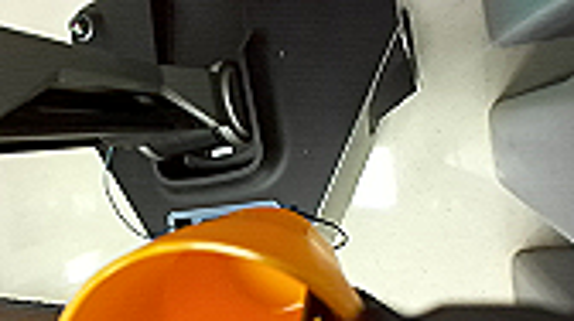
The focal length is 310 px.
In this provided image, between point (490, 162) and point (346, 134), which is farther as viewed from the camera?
point (490, 162)

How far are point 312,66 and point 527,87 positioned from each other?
1.589 ft

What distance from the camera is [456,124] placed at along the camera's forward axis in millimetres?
683

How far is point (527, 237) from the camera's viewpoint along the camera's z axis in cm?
66.8

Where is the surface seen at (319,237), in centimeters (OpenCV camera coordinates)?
(1.6, 3.8, 15.1)

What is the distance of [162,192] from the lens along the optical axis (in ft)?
1.876

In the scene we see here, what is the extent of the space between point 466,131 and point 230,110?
0.534 metres

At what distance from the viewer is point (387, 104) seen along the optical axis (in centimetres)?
51.0

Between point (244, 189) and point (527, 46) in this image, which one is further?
point (527, 46)

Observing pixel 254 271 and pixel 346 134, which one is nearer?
pixel 254 271

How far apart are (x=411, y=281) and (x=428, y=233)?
13.0 centimetres

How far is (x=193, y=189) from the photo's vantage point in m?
0.537

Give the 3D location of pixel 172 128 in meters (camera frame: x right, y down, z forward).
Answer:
(-0.140, -0.040, 0.382)

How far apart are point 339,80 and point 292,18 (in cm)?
12.6

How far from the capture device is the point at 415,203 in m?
0.733

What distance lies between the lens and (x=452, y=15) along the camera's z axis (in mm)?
659

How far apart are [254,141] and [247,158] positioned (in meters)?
0.082

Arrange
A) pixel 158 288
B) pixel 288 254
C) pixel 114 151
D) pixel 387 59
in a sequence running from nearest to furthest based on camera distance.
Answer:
1. pixel 288 254
2. pixel 158 288
3. pixel 387 59
4. pixel 114 151

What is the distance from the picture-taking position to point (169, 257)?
0.140 meters

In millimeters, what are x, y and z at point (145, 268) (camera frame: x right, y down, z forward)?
(-59, 45, 129)

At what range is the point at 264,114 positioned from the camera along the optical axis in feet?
1.602

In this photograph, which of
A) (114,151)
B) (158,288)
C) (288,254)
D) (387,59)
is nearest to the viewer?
(288,254)

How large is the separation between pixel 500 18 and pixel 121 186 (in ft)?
2.596
